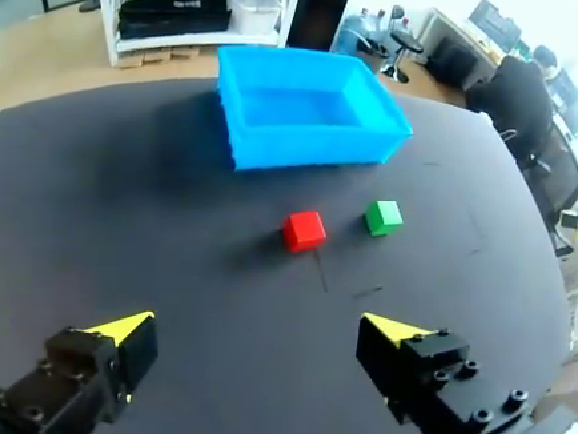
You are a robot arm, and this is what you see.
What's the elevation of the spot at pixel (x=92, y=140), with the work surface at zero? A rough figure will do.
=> Its height is 0 cm.
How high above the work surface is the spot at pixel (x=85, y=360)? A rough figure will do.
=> It's 18 cm up.
